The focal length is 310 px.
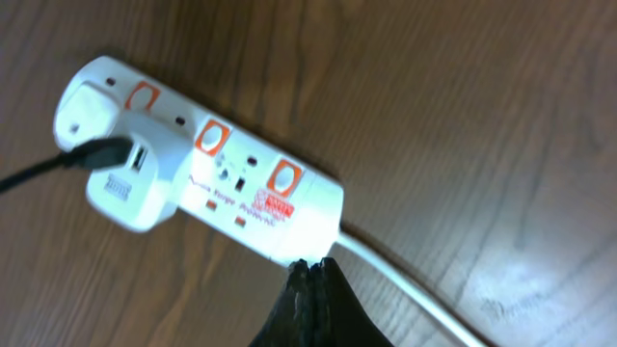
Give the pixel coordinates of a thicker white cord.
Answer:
[405,290]

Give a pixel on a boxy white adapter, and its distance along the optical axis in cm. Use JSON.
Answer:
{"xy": [126, 183], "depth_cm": 17.9}

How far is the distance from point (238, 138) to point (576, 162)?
0.22 meters

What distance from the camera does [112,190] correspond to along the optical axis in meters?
0.18

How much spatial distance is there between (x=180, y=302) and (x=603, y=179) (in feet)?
1.03

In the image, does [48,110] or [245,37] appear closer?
[245,37]

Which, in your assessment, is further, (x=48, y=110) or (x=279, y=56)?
(x=48, y=110)

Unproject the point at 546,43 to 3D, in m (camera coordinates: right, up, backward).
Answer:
(0.150, 0.080, -0.193)

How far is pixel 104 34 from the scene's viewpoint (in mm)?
228

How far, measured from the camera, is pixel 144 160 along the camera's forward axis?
17.4cm

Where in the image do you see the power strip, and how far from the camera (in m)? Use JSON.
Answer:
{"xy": [223, 183], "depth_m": 0.205}

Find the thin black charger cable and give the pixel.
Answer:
(48, 168)

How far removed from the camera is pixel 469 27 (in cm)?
19.7

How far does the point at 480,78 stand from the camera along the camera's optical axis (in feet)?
0.66

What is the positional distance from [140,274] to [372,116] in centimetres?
21.9

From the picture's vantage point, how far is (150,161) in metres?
0.17

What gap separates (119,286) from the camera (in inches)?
10.05

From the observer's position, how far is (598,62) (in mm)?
191

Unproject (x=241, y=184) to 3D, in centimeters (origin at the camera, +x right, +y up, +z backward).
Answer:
(-4.2, -0.8, -20.4)

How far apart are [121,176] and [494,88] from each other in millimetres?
235
